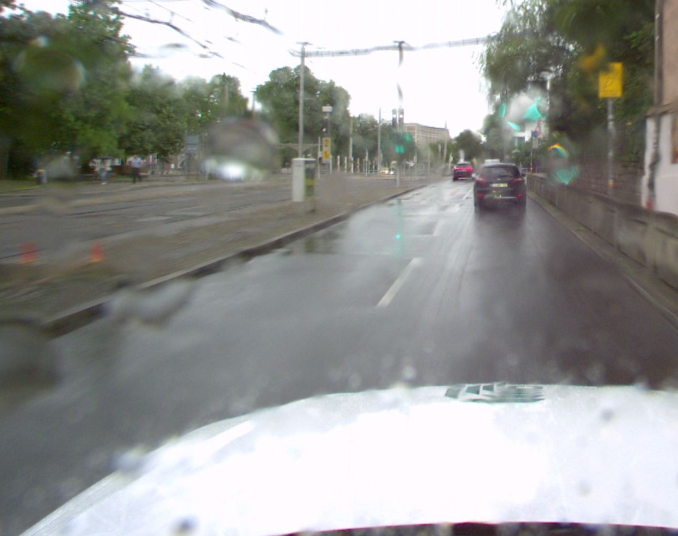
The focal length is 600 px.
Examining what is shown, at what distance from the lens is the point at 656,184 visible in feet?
42.5

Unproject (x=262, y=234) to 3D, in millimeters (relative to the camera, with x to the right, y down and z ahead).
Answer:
(-1408, -735, 13071)

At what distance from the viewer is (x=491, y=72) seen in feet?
97.5

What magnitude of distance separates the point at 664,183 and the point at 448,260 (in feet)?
21.7

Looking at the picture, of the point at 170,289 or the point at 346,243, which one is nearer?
the point at 170,289

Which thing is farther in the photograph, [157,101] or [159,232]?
[157,101]

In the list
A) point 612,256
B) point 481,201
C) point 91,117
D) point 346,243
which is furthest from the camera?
point 91,117

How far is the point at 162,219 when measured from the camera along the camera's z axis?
1650cm

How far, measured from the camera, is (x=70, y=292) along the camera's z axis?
7995mm

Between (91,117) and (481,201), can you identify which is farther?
(91,117)

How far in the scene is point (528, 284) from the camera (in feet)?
23.8

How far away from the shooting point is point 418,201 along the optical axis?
24251 millimetres

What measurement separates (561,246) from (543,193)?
1268 centimetres

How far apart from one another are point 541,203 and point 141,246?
13320mm

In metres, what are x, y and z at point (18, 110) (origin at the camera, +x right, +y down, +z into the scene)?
(-16.82, -8.79, 37.00)

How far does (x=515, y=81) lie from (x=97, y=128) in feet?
102

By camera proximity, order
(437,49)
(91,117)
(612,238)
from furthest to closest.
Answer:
(91,117) > (437,49) > (612,238)

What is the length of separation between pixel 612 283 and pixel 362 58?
21.5 meters

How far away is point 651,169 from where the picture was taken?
1306 centimetres

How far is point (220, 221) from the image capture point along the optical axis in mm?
15972

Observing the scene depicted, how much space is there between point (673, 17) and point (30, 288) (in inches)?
510

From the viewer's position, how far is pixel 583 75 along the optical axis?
1970 cm

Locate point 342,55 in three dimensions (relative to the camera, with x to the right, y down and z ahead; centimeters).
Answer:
(18, -916, 2598)
